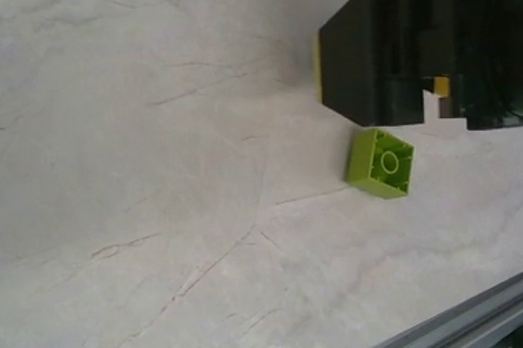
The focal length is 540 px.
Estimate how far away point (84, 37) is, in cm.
25.1
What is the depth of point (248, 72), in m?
0.30
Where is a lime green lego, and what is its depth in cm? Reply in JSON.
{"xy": [381, 160], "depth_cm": 31.1}
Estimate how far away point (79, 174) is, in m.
0.24
